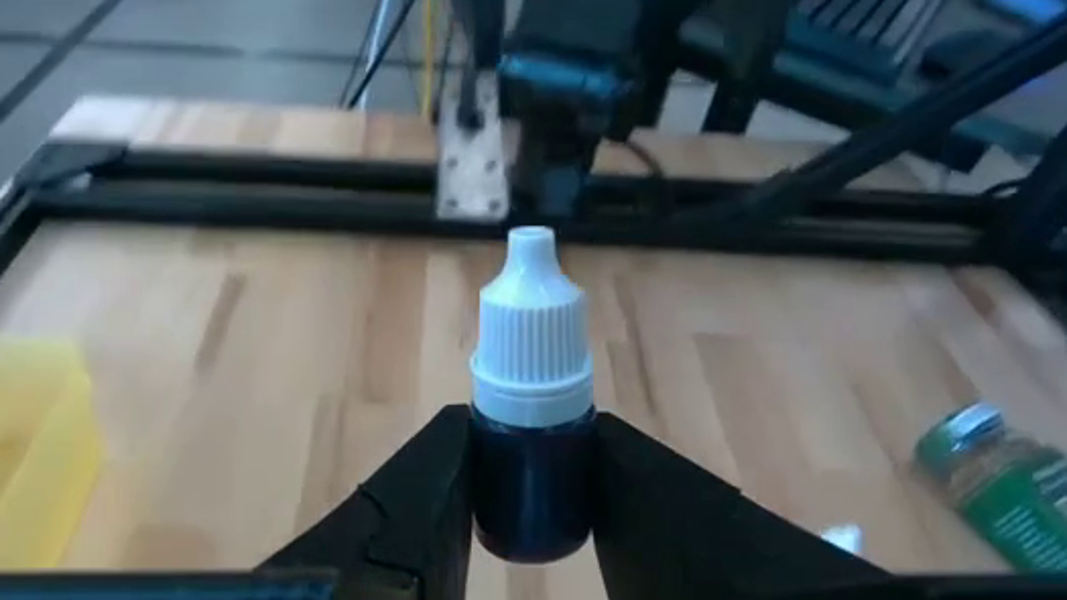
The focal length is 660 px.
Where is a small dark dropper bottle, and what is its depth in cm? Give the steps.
Pixel: (529, 448)
Endpoints: (533, 228), (533, 562)
Span in pixels = 562 - 228 = 334 px
True span ~ 4.6 cm
Distance = focal length * true span / span in pixels = 660 * 4.6 / 334 = 9.1 cm
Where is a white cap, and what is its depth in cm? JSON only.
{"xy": [529, 332], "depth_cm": 8.4}
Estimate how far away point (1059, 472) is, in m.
0.32
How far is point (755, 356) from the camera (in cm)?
41.8
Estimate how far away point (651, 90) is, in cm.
72.7
